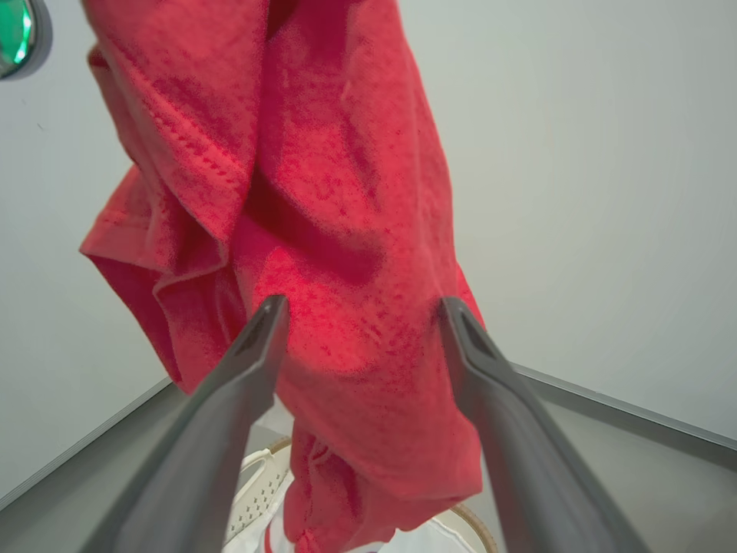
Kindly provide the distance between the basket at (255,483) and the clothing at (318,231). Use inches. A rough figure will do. roughly 18 inches
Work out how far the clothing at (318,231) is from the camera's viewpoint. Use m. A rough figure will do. Roughly 0.11 meters.
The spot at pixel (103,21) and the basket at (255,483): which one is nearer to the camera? The spot at pixel (103,21), by the look of it.
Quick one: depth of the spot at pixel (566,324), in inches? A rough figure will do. 24 inches, roughly.
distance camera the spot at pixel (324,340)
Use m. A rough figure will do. Its depth is about 0.11 meters.
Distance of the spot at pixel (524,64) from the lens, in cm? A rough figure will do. Around 49 centimeters.
